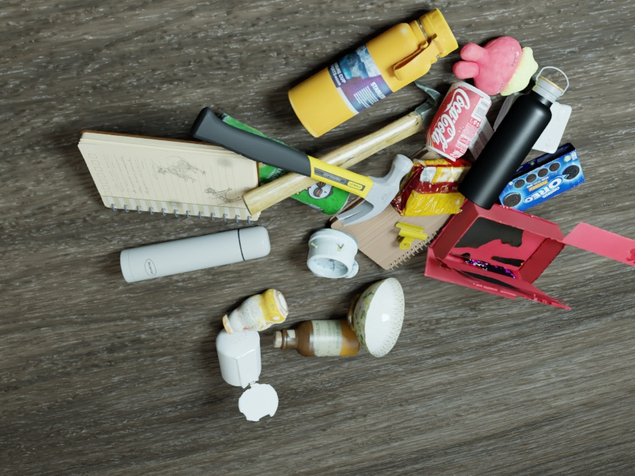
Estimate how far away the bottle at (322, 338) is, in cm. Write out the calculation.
Edge pixels: (273, 344), (360, 343)
True size across the line of sight ≈ 16.1 cm
Apparent size = √((360 − 273)² + (344 − 343)²) = 87 px
Focal length ≈ 680 px
Distance = focal length × true size / apparent size = 680 × 16.1 / 87 = 125.8 cm
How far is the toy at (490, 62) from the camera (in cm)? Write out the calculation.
Edge pixels: (453, 66), (538, 66)
True size across the line of sight ≈ 12.3 cm
Apparent size = 538 − 453 = 85 px
Distance = focal length × true size / apparent size = 680 × 12.3 / 85 = 98.4 cm
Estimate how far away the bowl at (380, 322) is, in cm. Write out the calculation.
Edge pixels: (379, 280), (379, 357)
True size across the line of sight ≈ 14.1 cm
Apparent size = 357 − 280 = 77 px
Distance = focal length × true size / apparent size = 680 × 14.1 / 77 = 124.5 cm
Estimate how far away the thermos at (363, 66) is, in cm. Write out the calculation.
Edge pixels: (297, 116), (449, 26)
True size across the line of sight ≈ 23.8 cm
Apparent size = √((449 − 297)² + (116 − 26)²) = 177 px
Distance = focal length × true size / apparent size = 680 × 23.8 / 177 = 91.4 cm
